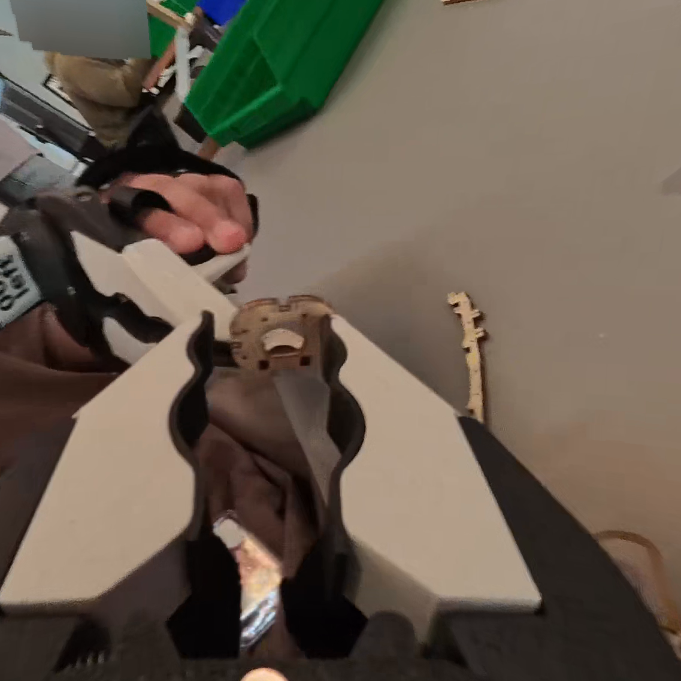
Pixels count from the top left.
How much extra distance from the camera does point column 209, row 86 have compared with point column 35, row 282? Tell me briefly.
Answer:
by 427 mm
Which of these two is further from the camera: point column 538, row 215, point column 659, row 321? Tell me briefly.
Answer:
Point column 538, row 215 is deeper.
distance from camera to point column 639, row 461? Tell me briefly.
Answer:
Estimated at 168 mm.
